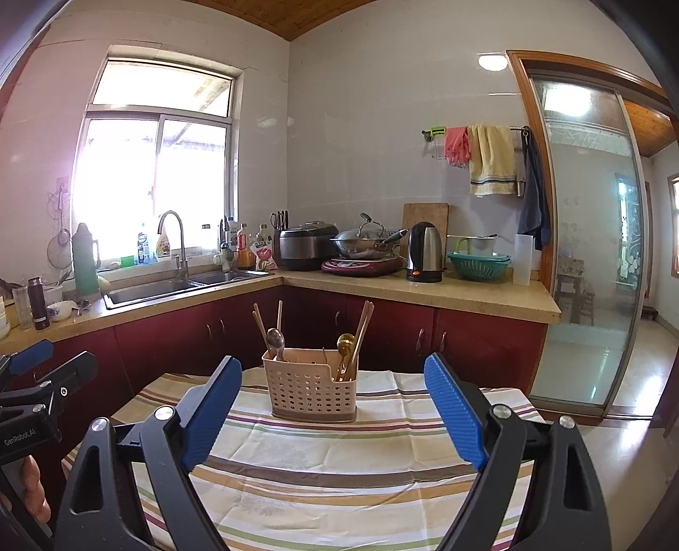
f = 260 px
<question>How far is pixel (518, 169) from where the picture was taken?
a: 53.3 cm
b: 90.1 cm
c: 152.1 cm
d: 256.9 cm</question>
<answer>b: 90.1 cm</answer>
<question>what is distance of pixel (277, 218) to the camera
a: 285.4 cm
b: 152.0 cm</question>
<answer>b: 152.0 cm</answer>
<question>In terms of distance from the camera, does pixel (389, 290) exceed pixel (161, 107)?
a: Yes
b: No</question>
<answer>b: No</answer>
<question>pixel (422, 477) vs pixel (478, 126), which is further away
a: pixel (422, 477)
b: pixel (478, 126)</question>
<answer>b: pixel (478, 126)</answer>
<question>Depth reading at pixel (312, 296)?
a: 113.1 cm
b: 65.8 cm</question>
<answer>a: 113.1 cm</answer>
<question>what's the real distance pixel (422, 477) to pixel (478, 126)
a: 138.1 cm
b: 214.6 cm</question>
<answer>a: 138.1 cm</answer>
